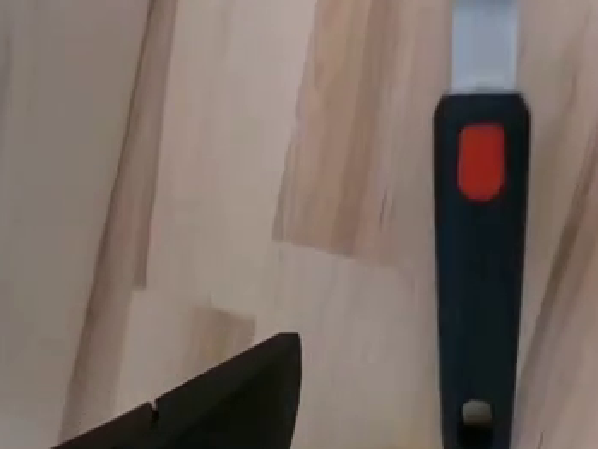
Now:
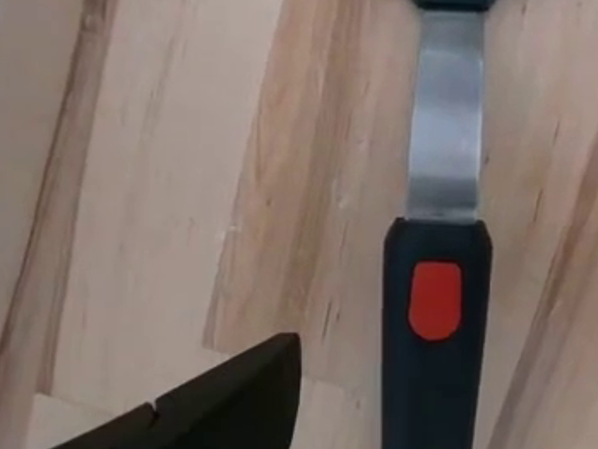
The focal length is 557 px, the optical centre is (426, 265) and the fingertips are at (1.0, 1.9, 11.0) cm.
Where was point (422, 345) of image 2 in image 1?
[471, 205]
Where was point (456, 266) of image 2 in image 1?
[499, 126]
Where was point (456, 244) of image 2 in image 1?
[498, 109]
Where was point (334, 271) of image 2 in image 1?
[388, 165]
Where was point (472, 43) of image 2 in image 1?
out of view
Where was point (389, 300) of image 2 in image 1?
[440, 168]
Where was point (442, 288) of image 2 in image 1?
[487, 149]
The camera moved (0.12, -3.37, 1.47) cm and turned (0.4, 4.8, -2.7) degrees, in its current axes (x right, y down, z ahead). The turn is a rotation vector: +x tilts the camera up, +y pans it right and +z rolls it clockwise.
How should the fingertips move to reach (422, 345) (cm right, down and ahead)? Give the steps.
Match in image 1: (471, 205)
Lens distortion: small
With the camera's turn undone = (471, 205) rotated by (-0.4, -4.8, 2.7) degrees = (427, 210)
Shift in y = 210 - 345 = -135 px
Pixels from centre = 210 - 265 = -55 px
Depth = (focal length * move down - pixels from centre * move ahead) / shift = (557 * (-3.37) - (-55) * 1.47) / (-135) = (-1877.09 - (-80.85)) / (-135) = -1796.24 / (-135) = 13.3 cm
Right of the camera = (x - centre x) * depth / focal length = (422 - 426) * 13.3 / 557 = -0.1 cm
Down from the camera = (y - centre y) * depth / focal length = (345 - 265) * 13.3 / 557 = 1.9 cm
Offset = (right, down, depth) - fingertips = (-0.1, 1.9, 13.3) - (1.0, 1.9, 11.0) = (-1.1, 0.0, 2.3) cm
Between the fingers? no
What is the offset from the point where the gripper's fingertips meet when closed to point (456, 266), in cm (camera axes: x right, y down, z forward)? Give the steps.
Match in image 1: (499, 126)
Lens distortion: small
With the camera's turn undone = (499, 126) rotated by (-0.4, -4.8, 2.7) degrees = (458, 134)
Shift in y = 134 - 266 = -132 px
Pixels from centre = 134 - 265 = -131 px
Depth = (focal length * move down - pixels from centre * move ahead) / shift = (557 * (-3.37) - (-131) * 1.47) / (-132) = (-1877.09 - (-192.57)) / (-132) = -1684.52 / (-132) = 12.8 cm
Right of the camera = (x - centre x) * depth / focal length = (456 - 426) * 12.8 / 557 = 0.7 cm
Down from the camera = (y - centre y) * depth / focal length = (266 - 265) * 12.8 / 557 = 0.0 cm
Offset = (right, down, depth) - fingertips = (0.7, 0.0, 12.8) - (1.0, 1.9, 11.0) = (-0.3, -1.9, 1.8) cm
Between the fingers? no
